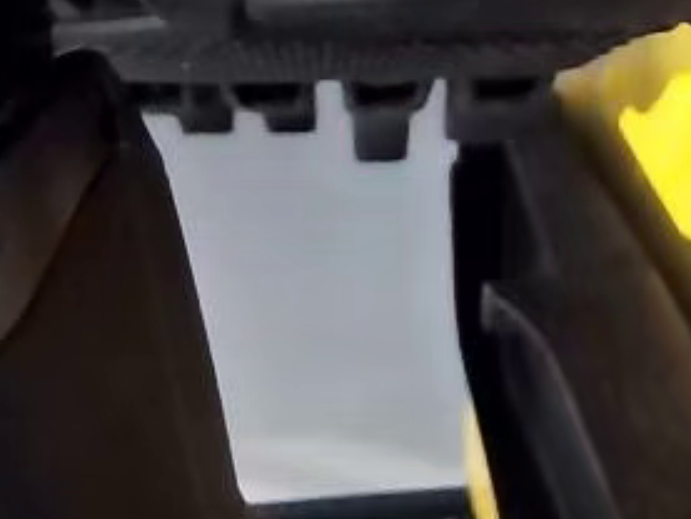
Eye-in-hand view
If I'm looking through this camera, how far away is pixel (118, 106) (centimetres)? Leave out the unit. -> 7
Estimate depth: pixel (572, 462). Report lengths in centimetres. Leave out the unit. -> 18
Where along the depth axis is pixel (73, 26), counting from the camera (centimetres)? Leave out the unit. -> 7
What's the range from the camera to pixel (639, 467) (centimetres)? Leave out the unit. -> 17
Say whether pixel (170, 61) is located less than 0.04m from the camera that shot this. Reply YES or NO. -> NO
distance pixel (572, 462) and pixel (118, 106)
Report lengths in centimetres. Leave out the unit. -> 15
